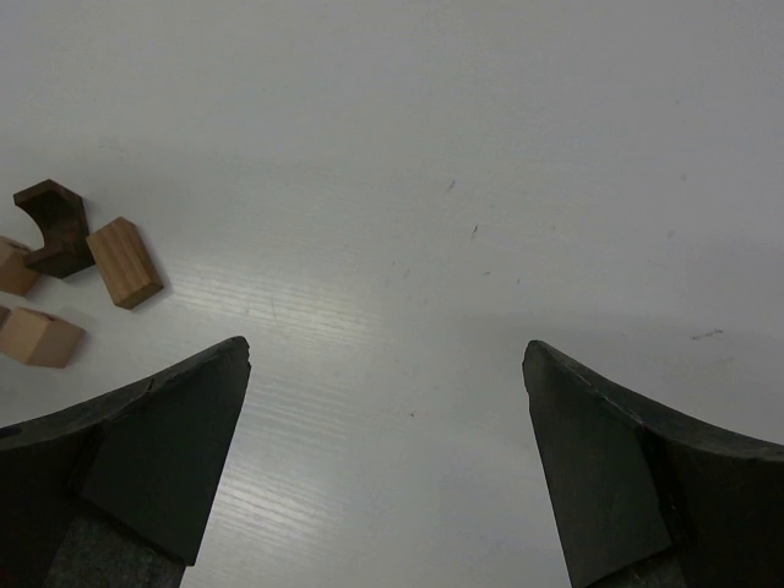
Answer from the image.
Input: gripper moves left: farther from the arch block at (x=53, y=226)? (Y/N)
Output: N.
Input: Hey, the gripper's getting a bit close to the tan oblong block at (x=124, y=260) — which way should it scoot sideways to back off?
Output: Right.
